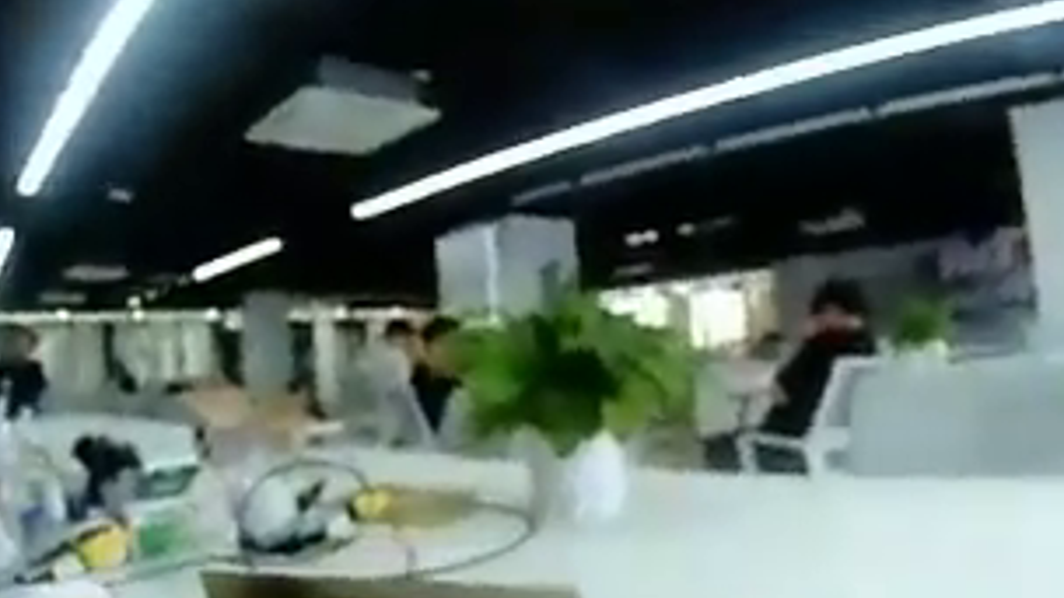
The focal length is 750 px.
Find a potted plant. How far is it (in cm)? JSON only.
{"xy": [568, 375], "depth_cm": 95.2}
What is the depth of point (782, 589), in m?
0.630
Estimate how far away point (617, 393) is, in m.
0.944
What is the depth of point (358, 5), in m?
3.303
